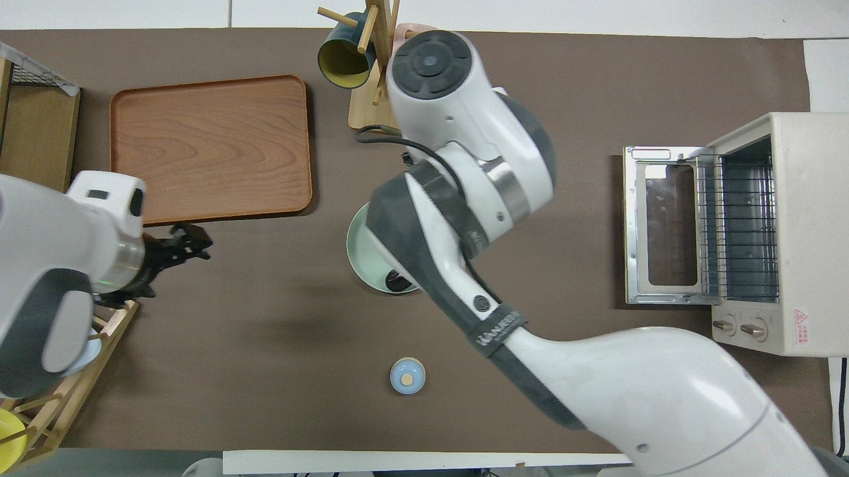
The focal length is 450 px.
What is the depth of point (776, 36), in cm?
88.8
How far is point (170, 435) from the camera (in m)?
0.81
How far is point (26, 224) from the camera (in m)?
0.34
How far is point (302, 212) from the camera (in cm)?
85.1
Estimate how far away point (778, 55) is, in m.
0.88
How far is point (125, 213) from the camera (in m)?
0.47
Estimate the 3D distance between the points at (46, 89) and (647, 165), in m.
1.15
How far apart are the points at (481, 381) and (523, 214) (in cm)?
52.1
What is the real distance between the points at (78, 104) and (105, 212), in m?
0.60
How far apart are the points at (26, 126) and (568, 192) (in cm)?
103.3
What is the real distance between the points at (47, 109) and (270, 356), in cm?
62.9
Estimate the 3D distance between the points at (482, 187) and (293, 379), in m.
0.62
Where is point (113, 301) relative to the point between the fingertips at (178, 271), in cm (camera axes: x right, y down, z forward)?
-3.5, 3.1, -8.6
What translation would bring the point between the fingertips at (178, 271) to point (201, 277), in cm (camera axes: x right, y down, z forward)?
-5.4, 2.3, 18.1
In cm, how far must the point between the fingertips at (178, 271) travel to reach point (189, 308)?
21.1
